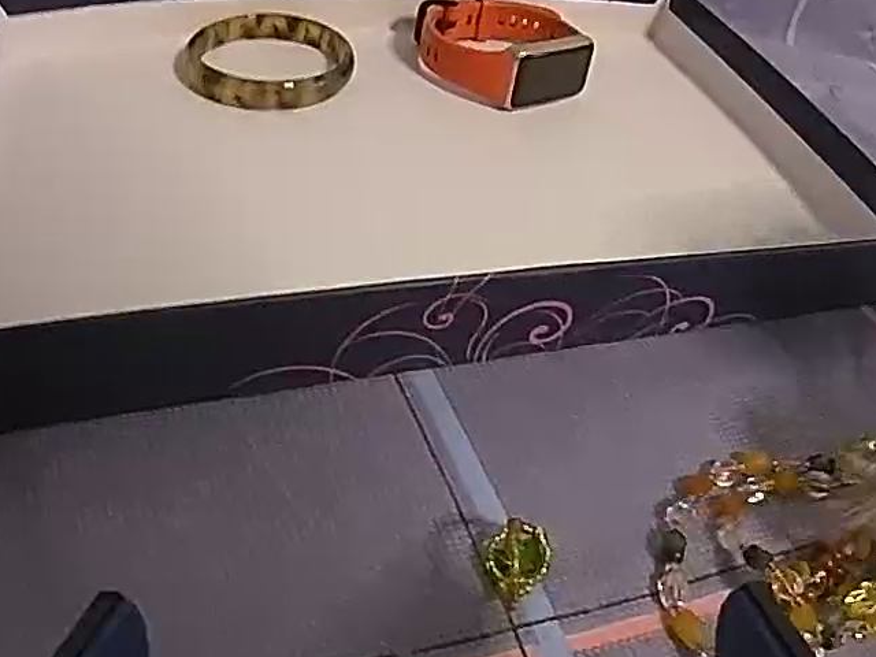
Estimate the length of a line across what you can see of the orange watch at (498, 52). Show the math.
Real size ≈ 6.6 cm
Edges: (414, 36), (588, 70)
Size in the image = √((588 - 414)² + (70 - 36)²) = 177 px
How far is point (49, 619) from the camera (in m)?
0.146
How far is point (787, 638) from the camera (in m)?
0.093
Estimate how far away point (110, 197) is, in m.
0.230
